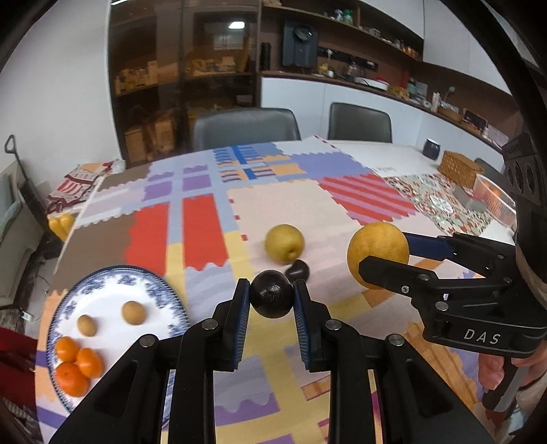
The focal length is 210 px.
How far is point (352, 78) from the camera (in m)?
1.176
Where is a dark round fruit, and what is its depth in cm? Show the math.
Pixel: (270, 292)
Edges: (257, 275), (285, 314)
Span in pixels = sqrt((285 - 257)^2 + (314 - 275)^2) = 48 px
Physical span: about 2.6 cm
Distance = focal length * physical span / span in pixels = 210 * 2.6 / 48 = 11.4 cm
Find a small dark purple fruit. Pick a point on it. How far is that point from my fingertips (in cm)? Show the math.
Where the fingertips would meet: pixel (270, 287), depth: about 13.1 cm
Small dark purple fruit: pixel (299, 270), depth: about 22.5 cm
Forward = object depth - fingertip depth = 22.5 - 13.1 = 9.4 cm
Right of the fingertips: about 3.1 cm
Down from the fingertips: about 0.7 cm
Total distance = sqrt(forward^2 + right^2 + down^2) = sqrt(9.4^2 + 3.1^2 + 0.7^2) = 9.9 cm
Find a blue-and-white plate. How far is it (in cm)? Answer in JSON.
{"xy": [99, 296], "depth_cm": 19.1}
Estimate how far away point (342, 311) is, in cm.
21.2
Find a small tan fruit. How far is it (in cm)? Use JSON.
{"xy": [133, 313], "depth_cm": 17.1}
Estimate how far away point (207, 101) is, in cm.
100.6
